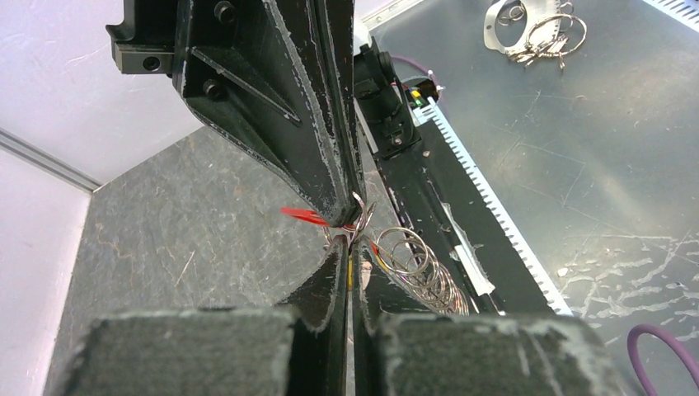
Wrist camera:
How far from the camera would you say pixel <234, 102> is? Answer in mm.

141

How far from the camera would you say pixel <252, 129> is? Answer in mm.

138

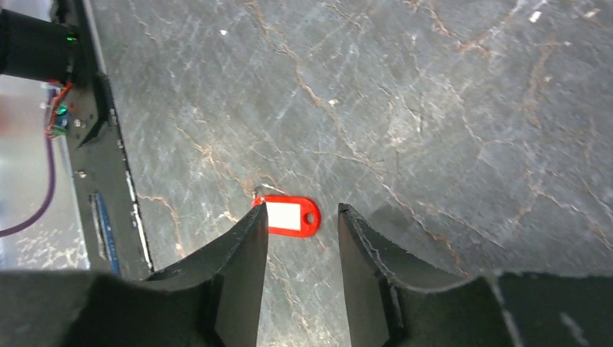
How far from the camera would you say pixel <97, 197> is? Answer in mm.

341

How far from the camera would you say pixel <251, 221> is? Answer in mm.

119

